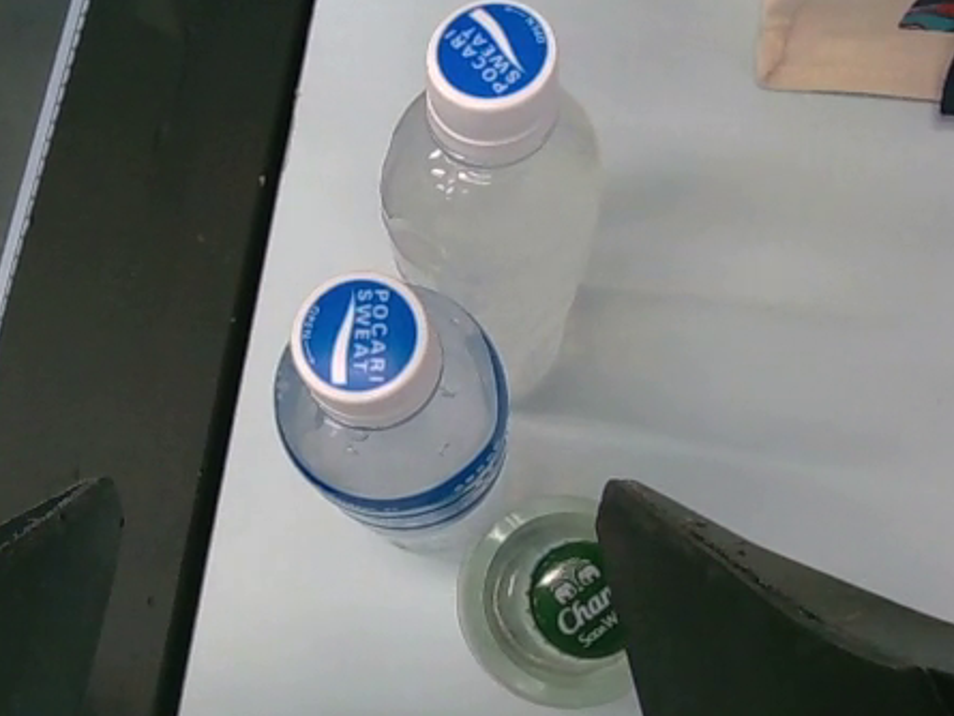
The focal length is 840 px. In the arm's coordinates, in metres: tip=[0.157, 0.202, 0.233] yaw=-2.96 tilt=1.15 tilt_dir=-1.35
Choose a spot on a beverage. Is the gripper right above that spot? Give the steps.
Beverage: at (494, 161)
Going straight down, the gripper lands at: (415, 573)
Error right in the picture ≈ 0.030 m
Error up in the picture ≈ 0.085 m
Picture right, in the arm's axes = (cos(yaw), sin(yaw)) = (cos(-2.96), sin(-2.96)) = (-0.984, -0.181)
Picture up, in the arm's axes = (-sin(yaw), cos(yaw)) = (0.181, -0.984)
Move = error right × picture right + error up × picture up = 0.030 × (-0.984, -0.181) + 0.085 × (0.181, -0.984) = (-0.014, -0.089) m
Target = tip + move = (0.157, 0.202) + (-0.014, -0.089) = (0.143, 0.113) m
Length of the move = √((-0.014)² + (-0.089)²) = 0.090 m
Lined up (within 0.02 m)? 0.090 ≥ 0.02, so no
